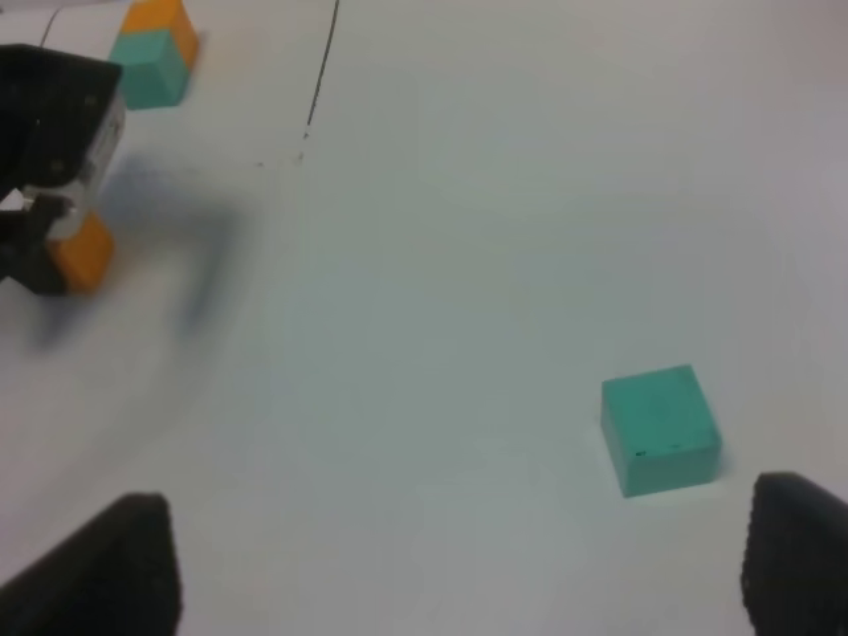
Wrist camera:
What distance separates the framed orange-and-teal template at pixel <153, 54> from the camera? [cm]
About 58.5 cm
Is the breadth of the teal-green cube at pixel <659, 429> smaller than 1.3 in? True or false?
False
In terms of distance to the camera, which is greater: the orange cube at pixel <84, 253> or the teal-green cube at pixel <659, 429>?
The orange cube
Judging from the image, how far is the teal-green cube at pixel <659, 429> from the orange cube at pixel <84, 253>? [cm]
About 34.6 cm
